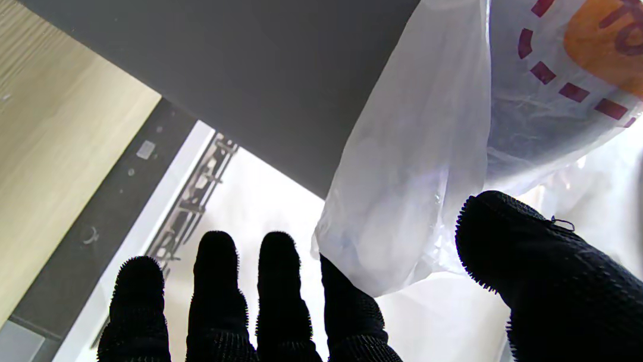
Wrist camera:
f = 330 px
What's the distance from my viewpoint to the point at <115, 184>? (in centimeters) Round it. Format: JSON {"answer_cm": 44}
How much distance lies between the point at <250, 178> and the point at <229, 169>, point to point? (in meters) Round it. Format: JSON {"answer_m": 0.03}
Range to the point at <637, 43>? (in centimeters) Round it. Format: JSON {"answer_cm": 9}
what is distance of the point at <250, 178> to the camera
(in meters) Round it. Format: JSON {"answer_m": 0.52}
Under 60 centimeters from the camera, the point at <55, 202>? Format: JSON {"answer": true}
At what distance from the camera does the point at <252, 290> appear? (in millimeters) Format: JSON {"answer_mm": 450}
